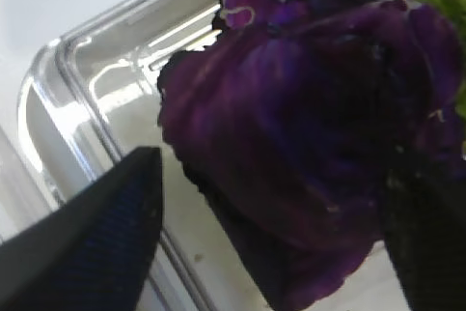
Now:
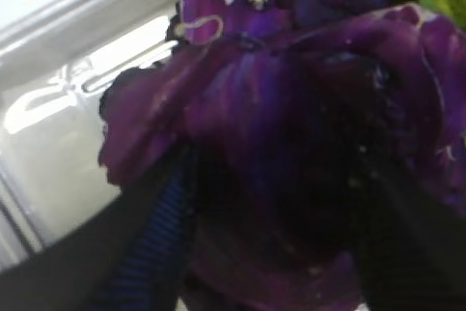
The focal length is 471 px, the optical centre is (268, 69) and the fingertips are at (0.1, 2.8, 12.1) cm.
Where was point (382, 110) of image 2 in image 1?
[384, 81]
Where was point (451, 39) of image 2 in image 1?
[434, 22]
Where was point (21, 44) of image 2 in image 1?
[111, 26]
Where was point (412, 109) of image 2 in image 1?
[408, 80]
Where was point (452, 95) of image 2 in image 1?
[439, 67]
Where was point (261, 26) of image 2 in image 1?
[284, 15]
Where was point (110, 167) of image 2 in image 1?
[165, 126]
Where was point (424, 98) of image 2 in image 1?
[416, 70]
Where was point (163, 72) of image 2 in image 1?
[207, 52]
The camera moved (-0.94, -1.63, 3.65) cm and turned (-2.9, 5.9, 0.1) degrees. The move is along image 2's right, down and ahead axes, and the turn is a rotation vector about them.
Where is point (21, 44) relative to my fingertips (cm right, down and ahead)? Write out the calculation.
Same point in image 1: (111, 26)
Lens distortion: small
With the camera's turn undone = (111, 26) rotated by (2.9, -5.9, -0.1) degrees = (54, 0)
Parallax in y = 0 - 44 = -44 px
Pixels from centre = 0 - 69 = -69 px
Depth = (focal length × move down - pixels from centre × move ahead) / parallax = (471 × (-1.63) - (-69) × 3.65) / (-44) = (-767.73 - (-251.85)) / (-44) = -515.88 / (-44) = 11.7 cm
Right of the camera = (x - centre x) × depth / focal length = (21 - 268) × 11.7 / 471 = -6.1 cm
Down from the camera = (y - centre y) × depth / focal length = (44 - 69) × 11.7 / 471 = -0.6 cm
From the fingertips = (right, down, depth) - fingertips = (-6.1, -0.6, 11.7) - (0.1, 2.8, 12.1) = (-6.2, -3.4, -0.4) cm
Would the fingertips close on that exact spot? no
